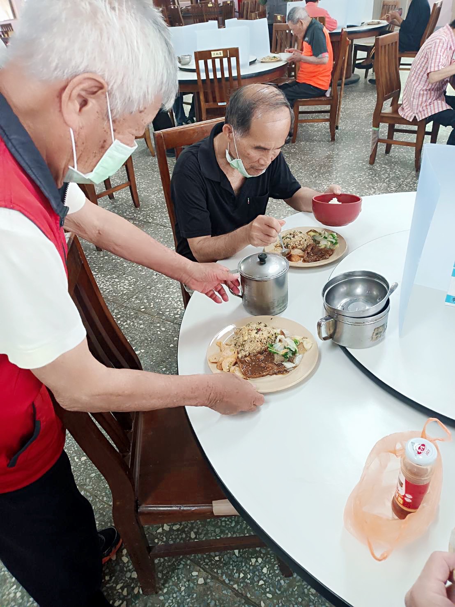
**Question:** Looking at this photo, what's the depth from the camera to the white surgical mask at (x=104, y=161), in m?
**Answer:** 1.044 meters.

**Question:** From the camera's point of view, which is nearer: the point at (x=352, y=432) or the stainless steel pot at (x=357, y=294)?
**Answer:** The point at (x=352, y=432).

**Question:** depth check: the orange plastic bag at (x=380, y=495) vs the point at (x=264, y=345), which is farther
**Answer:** The point at (x=264, y=345).

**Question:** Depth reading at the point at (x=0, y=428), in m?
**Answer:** 1.066 meters.

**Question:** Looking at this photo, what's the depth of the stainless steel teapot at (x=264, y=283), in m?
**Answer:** 1.320 meters.

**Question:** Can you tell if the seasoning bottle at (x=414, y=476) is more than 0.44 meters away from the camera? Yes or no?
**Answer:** Yes.

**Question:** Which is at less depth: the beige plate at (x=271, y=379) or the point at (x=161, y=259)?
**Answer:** The beige plate at (x=271, y=379).

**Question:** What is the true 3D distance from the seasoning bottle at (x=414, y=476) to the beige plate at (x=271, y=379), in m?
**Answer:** 0.385 meters.

